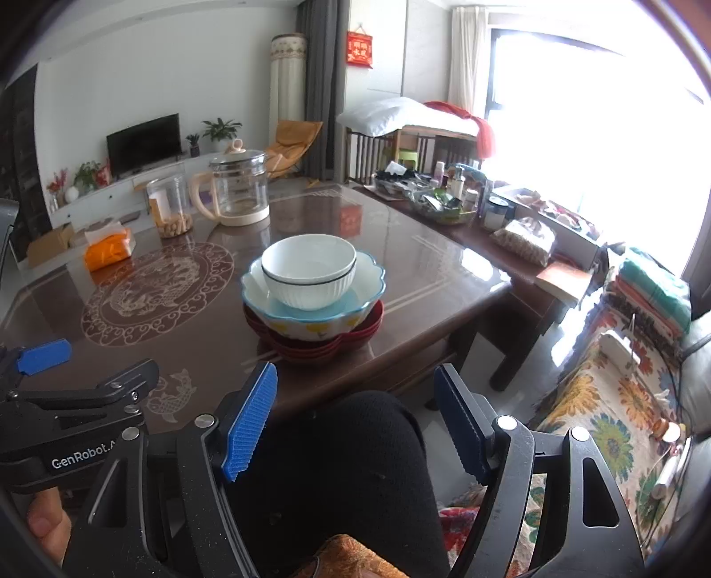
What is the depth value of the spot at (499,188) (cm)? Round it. 95 centimetres.
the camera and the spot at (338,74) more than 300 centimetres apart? Nope.
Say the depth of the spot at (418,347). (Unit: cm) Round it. 38 centimetres.
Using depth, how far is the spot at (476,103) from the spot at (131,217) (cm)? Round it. 401 centimetres.
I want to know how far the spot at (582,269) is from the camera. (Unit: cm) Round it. 67 centimetres.
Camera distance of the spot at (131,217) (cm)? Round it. 203 centimetres.
